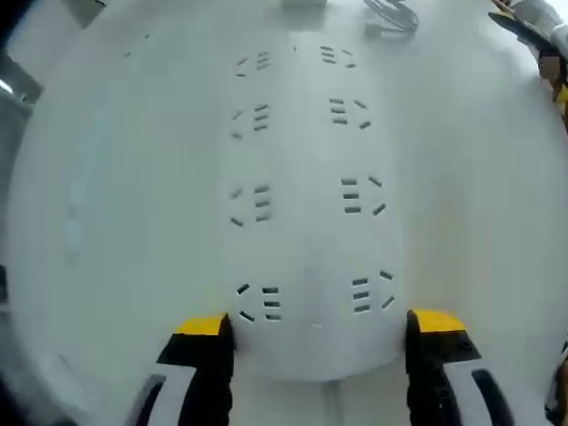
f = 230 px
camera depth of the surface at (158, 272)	13.8 cm.
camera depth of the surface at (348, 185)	9.3 cm.
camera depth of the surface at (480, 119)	12.7 cm.
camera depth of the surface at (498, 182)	11.9 cm.
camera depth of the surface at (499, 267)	11.0 cm.
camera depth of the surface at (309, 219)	9.3 cm.
